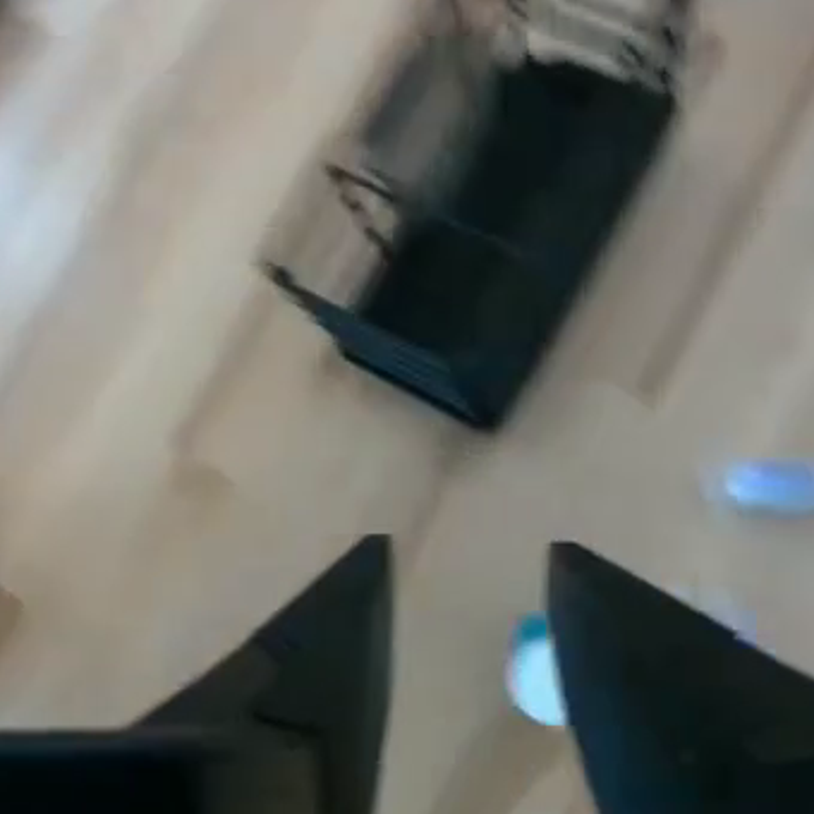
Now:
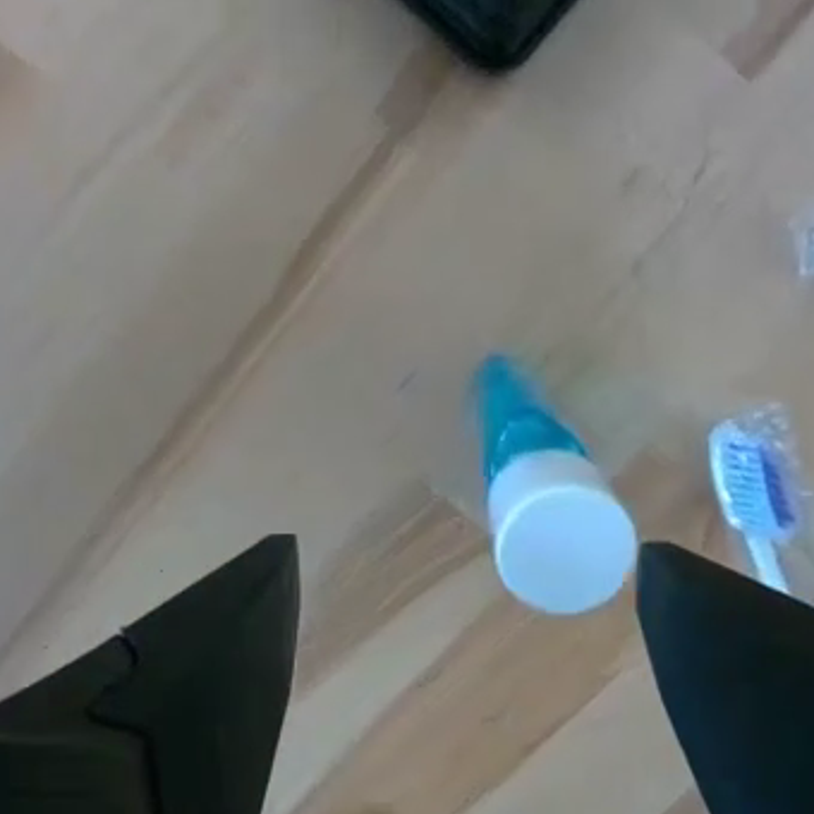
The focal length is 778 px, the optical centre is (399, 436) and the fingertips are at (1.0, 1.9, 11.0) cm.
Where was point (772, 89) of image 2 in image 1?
[667, 406]
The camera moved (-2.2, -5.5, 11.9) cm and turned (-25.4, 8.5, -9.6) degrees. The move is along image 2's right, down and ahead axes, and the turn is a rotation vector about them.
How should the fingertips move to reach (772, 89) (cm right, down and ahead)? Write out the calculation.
In image 1: (667, 406)
Lens distortion: small
With the camera's turn undone = (667, 406) rotated by (25.4, -8.5, 9.6) degrees = (596, 82)
Shift in x = 596 − 772 = -176 px
Pixels from centre = 596 − 399 = 197 px
Depth = (focal length × move right − pixels from centre × move ahead) ÷ shift = (778 × (-2.2) − 197 × 11.9) ÷ (-176) = (-1711.6 − 2344.3) ÷ (-176) = -4055.9 ÷ (-176) = 23.0 cm
Right of the camera ≈ 11.1 cm
Down from the camera ≈ -10.4 cm
From the fingertips = (right, down, depth) − fingertips = (11.1, -10.4, 23.0) − (1.0, 1.9, 11.0) = (10.1, -12.3, 12.0) cm
Between the fingers? no
